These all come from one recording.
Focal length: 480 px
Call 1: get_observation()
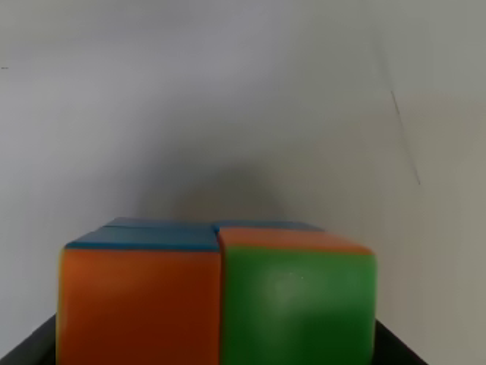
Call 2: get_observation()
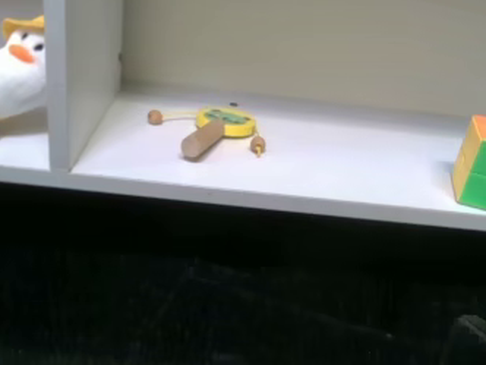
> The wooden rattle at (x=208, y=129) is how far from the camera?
36.9cm.
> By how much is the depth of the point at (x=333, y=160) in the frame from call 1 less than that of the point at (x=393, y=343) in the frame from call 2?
18.2cm.
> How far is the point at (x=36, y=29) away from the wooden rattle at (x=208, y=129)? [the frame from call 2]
14.3cm.
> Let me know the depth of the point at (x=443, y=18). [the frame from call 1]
17.5cm.
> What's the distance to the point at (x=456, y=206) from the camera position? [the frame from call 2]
34.2cm.
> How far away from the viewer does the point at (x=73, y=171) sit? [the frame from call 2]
31.1cm.
